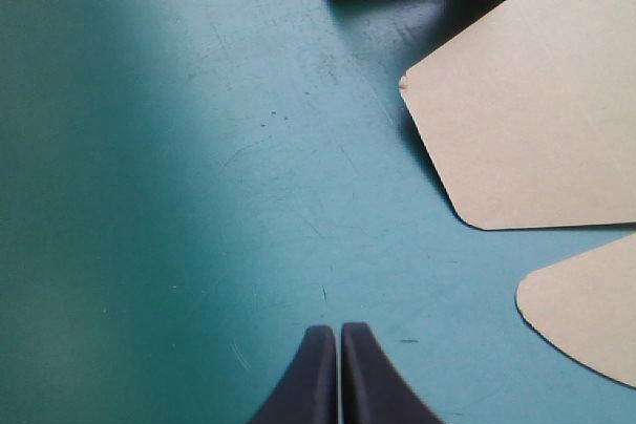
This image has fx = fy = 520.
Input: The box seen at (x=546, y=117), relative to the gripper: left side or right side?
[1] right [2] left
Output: [1]
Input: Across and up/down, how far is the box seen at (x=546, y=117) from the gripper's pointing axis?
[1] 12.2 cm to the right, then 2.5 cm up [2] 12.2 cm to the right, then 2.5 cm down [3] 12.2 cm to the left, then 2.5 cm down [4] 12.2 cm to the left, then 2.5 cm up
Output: [1]
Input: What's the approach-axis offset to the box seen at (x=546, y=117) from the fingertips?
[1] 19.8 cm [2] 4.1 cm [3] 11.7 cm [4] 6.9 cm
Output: [1]
